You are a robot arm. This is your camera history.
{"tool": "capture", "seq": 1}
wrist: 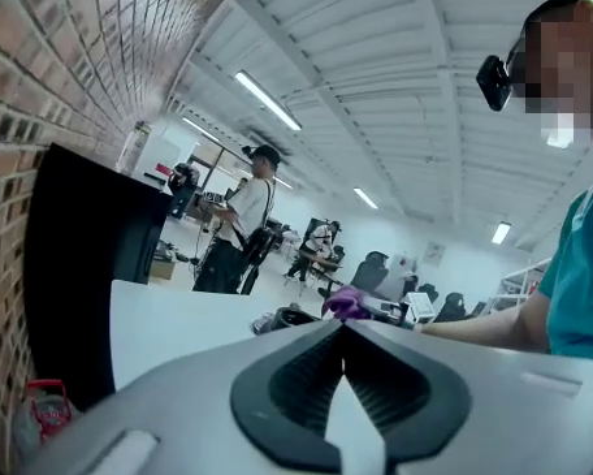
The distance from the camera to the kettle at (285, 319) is 1.3 ft.
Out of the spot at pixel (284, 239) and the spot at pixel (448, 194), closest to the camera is the spot at pixel (448, 194).
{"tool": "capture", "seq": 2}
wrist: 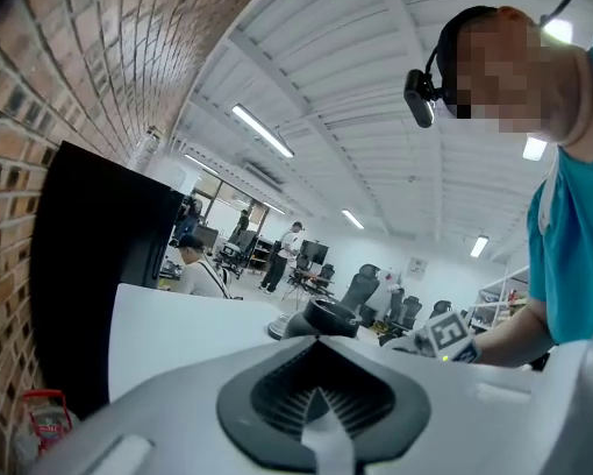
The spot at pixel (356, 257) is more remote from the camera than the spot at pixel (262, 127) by 6.4 ft.
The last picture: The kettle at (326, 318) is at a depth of 0.8 ft.
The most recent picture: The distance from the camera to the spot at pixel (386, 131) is 6.5 ft.
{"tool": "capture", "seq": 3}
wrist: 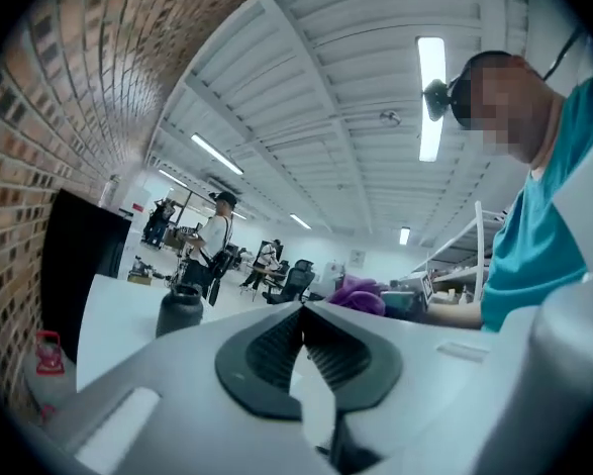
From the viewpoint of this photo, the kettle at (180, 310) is 1.1 ft away.
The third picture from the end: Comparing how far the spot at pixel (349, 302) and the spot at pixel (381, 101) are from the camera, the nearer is the spot at pixel (349, 302).
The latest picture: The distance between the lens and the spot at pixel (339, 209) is 13.5 ft.
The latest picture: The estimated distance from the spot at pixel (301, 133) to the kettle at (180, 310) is 8.0 ft.
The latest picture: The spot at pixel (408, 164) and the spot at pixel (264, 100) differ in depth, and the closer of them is the spot at pixel (264, 100).
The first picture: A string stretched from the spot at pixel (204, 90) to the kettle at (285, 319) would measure 15.6 ft.
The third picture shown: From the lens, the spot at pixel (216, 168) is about 11.8 ft away.
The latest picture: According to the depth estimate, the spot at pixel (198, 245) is 4.0 ft from the camera.
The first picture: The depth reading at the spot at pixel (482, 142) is 5.0 ft.
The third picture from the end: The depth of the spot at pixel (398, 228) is 13.7 ft.
